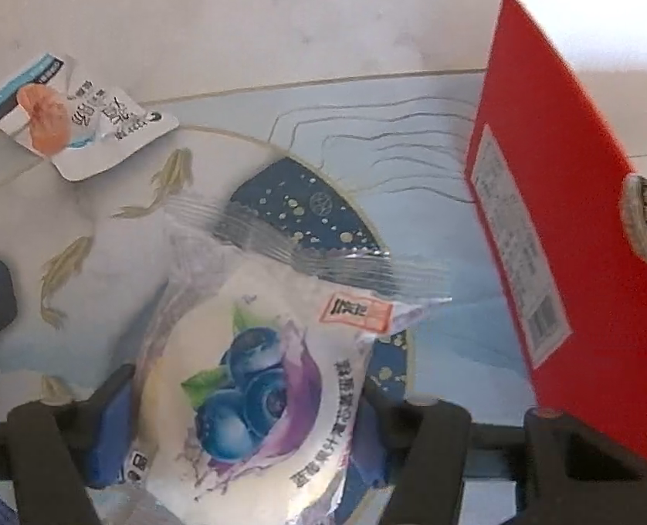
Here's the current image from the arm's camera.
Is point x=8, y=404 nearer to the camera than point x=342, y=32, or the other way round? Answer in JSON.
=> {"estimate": "point x=8, y=404"}
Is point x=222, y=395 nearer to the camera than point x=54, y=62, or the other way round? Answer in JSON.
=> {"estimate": "point x=222, y=395"}
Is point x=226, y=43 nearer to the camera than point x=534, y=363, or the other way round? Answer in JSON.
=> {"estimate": "point x=534, y=363"}
